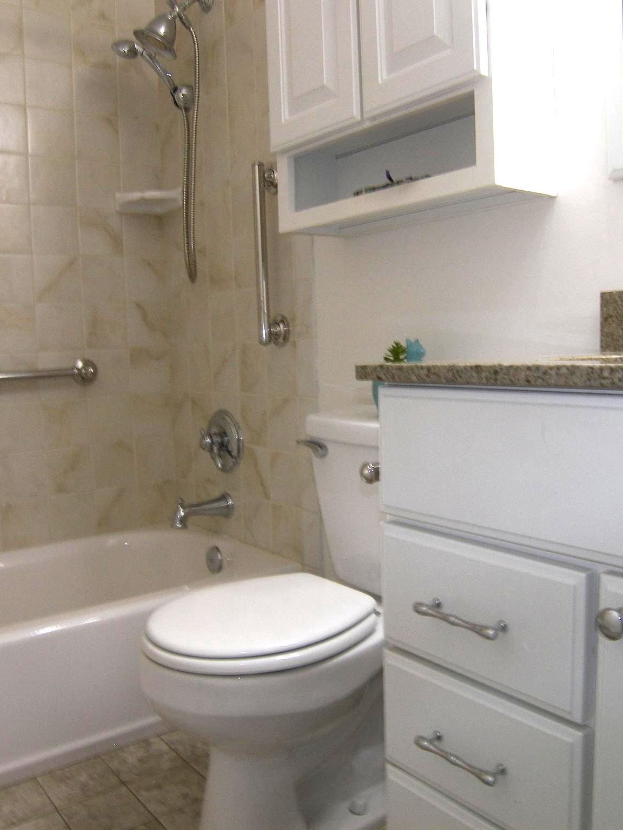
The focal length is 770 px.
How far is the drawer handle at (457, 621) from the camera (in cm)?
86.0
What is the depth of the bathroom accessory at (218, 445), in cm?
232.3
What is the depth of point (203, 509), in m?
2.27
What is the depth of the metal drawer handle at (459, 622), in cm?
86.0
